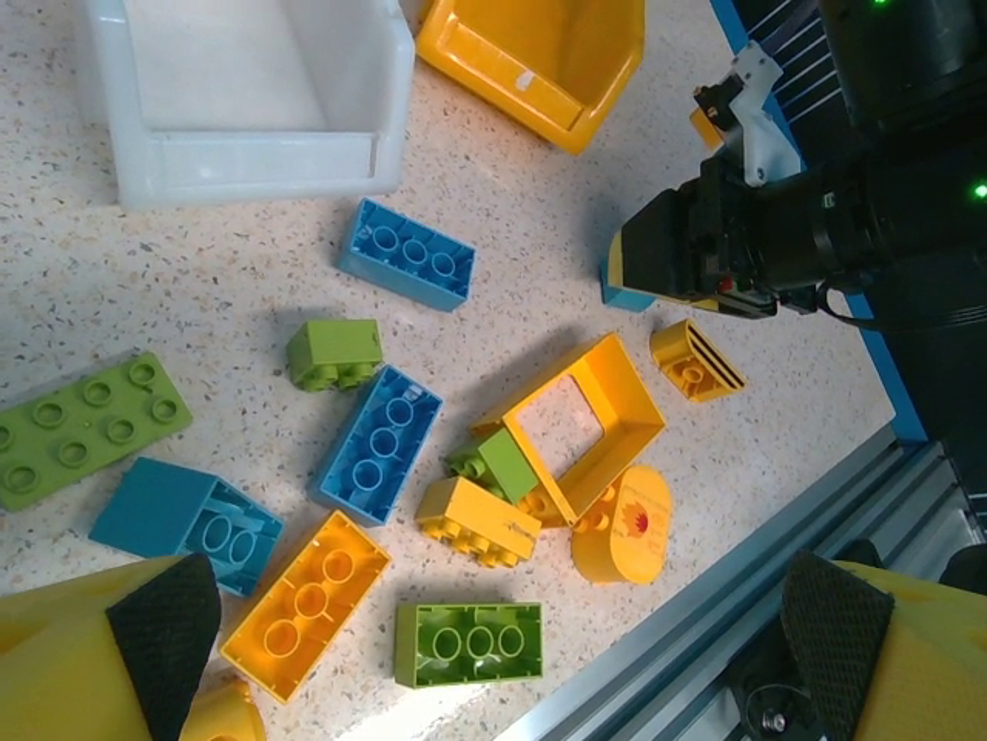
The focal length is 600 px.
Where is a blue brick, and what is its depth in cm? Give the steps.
Position in the image: (377, 445)
Opposite edges: (345, 508), (413, 381)
Apparent size = sqrt((413 - 345)^2 + (508 - 381)^2) = 144 px
Physical size ≈ 6.3 cm
Distance from the camera = focal length * physical size / apparent size = 600 * 6.3 / 144 = 26.2 cm
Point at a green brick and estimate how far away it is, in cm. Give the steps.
Position in the image: (468, 642)
Opposite edges: (394, 645), (542, 645)
Apparent size = 542 - 394 = 148 px
Physical size ≈ 6.7 cm
Distance from the camera = focal length * physical size / apparent size = 600 * 6.7 / 148 = 27.2 cm
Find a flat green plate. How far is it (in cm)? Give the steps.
Position in the image: (85, 425)
Opposite edges: (60, 388), (101, 469)
Apparent size = sqrt((101 - 60)^2 + (469 - 388)^2) = 91 px
Physical size ≈ 3.3 cm
Distance from the camera = focal length * physical size / apparent size = 600 * 3.3 / 91 = 21.8 cm
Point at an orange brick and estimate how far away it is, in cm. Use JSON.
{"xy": [306, 605], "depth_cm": 22.7}
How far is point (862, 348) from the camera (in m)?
0.571
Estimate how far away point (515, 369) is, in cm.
33.8
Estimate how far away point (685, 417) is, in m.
0.403
